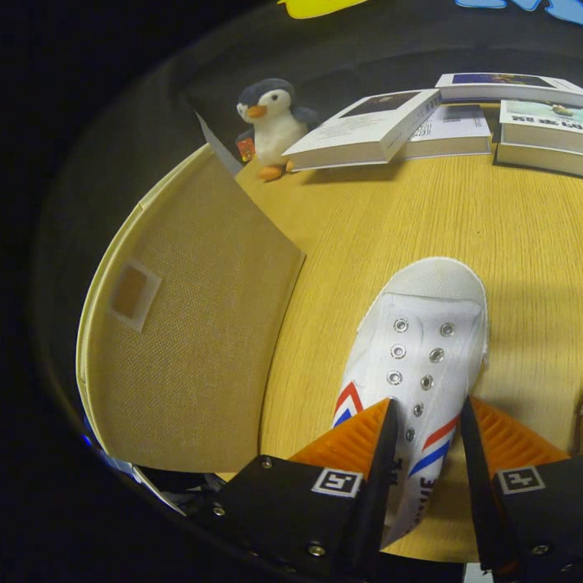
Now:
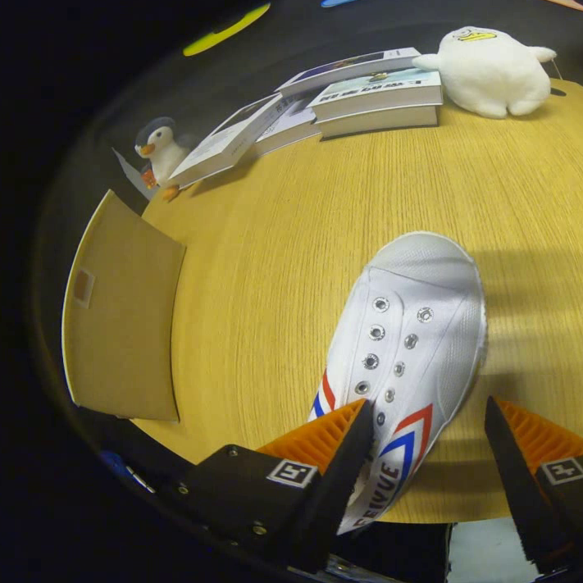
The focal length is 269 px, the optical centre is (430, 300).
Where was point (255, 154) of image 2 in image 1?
[404, 155]
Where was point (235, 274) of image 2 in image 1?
hidden
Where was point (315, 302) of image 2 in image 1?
[530, 367]
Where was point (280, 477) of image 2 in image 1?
on the gripper
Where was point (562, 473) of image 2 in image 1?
on the gripper
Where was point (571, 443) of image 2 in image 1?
on the gripper
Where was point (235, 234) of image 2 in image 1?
[393, 253]
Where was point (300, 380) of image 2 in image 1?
hidden
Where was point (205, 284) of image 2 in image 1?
[340, 308]
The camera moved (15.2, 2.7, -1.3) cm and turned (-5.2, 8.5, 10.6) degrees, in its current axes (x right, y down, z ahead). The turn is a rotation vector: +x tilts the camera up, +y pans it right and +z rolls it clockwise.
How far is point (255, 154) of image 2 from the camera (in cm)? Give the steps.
Same point in image 1: (404, 155)
Lens distortion: too large to triangulate
Depth by eye: about 30.1 cm
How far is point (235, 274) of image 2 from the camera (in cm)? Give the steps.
Same point in image 1: hidden, so can't triangulate
Depth by eye: about 23.5 cm
